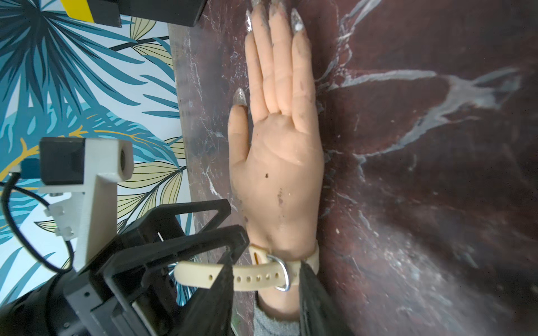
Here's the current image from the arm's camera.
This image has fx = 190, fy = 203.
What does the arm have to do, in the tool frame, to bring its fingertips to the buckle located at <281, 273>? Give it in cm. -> right by 0.9, down by 2.0, forward by 1.4
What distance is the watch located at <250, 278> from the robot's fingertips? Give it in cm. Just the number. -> 2.3
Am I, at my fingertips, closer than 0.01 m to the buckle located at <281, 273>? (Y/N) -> N
